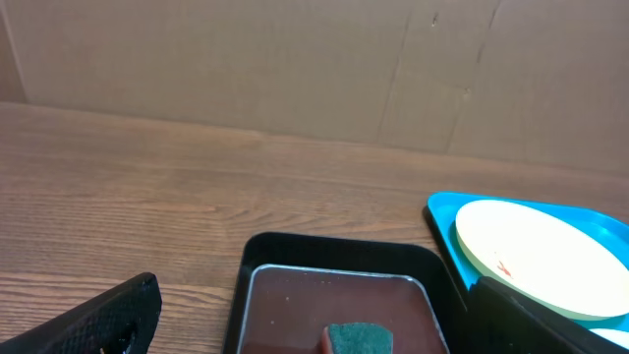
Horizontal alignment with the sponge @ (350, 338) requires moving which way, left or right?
Easy: right.
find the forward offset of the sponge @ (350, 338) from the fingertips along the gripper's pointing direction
The sponge @ (350, 338): 8.6 cm.
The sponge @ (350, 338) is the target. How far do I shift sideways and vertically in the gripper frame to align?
The gripper should go 2.6 cm to the right and 13.5 cm down.
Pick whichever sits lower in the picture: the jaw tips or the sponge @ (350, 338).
The sponge @ (350, 338) is lower in the picture.
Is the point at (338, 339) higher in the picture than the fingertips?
No.
